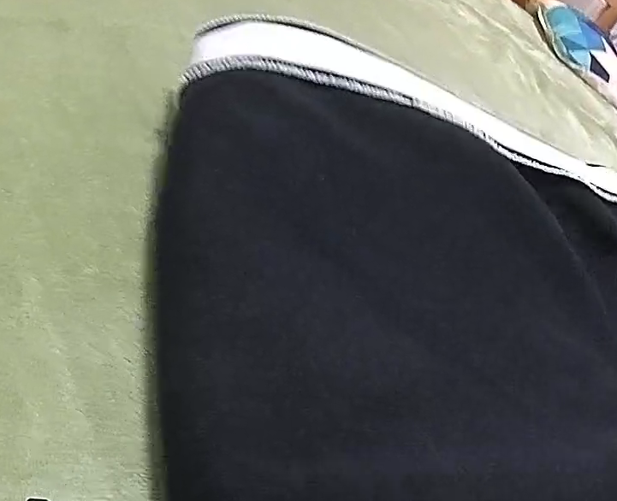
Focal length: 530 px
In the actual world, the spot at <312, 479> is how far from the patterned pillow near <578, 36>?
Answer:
1.265 meters
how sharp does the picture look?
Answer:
it's a bit soft and grainy, with little fine detail in the darker areas.
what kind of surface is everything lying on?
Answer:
a soft, fuzzy green blanket
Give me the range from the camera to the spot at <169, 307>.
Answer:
0.151 meters
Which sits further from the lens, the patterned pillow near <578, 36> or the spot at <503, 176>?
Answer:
The patterned pillow near <578, 36>
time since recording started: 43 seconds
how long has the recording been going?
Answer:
it's been going for 43 seconds.
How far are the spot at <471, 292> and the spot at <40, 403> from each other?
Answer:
0.152 meters
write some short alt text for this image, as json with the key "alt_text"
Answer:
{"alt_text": "dark fabric with a white band and grey overlock stitching, laid on a fuzzy green surface"}
